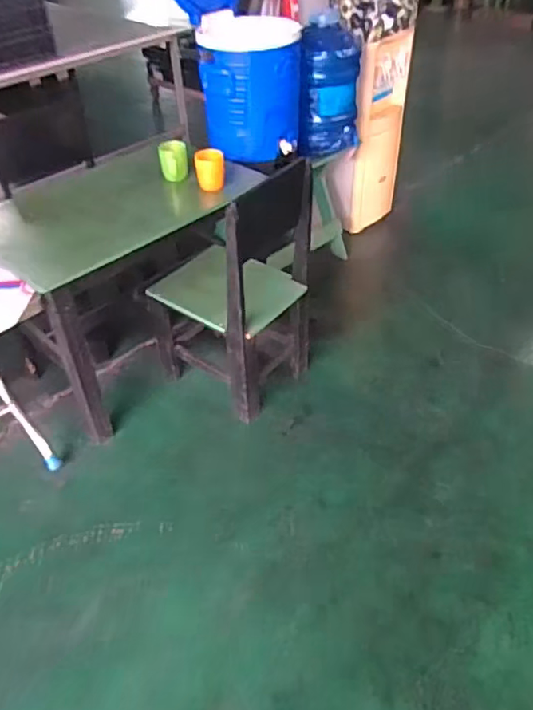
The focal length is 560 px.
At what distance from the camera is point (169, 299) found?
174.9 centimetres

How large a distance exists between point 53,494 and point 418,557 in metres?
1.040

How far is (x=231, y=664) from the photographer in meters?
1.289

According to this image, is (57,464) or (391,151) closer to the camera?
(57,464)

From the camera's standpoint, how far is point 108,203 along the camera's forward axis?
172.8 cm

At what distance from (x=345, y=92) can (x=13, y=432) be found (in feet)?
5.080

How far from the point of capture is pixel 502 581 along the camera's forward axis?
1.392 meters

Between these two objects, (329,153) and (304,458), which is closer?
(304,458)

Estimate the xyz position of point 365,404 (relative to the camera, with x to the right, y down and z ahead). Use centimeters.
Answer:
(32.7, 16.1, 184.6)

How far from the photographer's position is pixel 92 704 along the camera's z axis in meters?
1.247

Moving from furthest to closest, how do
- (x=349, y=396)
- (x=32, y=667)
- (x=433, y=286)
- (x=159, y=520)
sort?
(x=433, y=286), (x=349, y=396), (x=159, y=520), (x=32, y=667)

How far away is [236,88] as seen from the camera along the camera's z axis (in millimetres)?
1692

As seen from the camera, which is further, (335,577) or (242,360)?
(242,360)

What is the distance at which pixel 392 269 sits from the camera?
2.529m

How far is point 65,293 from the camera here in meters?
1.416

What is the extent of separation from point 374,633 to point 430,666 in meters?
0.137

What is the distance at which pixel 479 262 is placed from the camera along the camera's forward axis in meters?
2.412

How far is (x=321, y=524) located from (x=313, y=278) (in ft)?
3.225

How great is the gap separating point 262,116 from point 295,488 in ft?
3.740

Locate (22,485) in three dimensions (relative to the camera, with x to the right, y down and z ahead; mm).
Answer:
(-717, 384, 1652)

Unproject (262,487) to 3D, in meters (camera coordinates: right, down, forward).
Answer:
(-0.010, 0.383, 1.630)

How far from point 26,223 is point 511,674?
1.652 meters

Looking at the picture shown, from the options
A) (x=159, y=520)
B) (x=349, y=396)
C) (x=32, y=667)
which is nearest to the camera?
(x=32, y=667)
